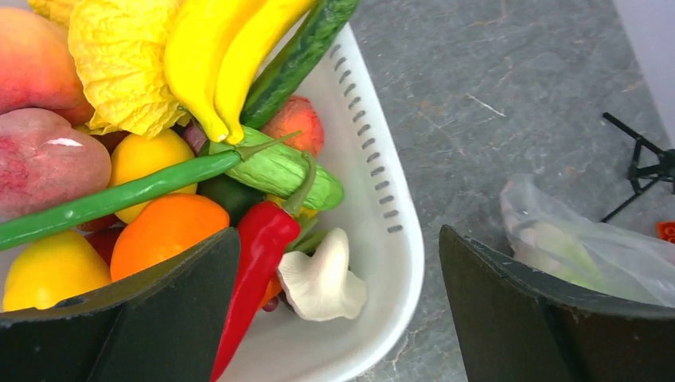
**The point at (569, 160) is how far from the camera?
A: 0.524 m
B: 0.880 m**
A

**I want to know how far the point at (117, 231) is from the point at (142, 251).
A: 0.073 m
B: 0.034 m**
A

**What distance is there between the point at (402, 358) and the point at (183, 328)?
A: 0.216 m
B: 0.563 m
C: 0.349 m**
C

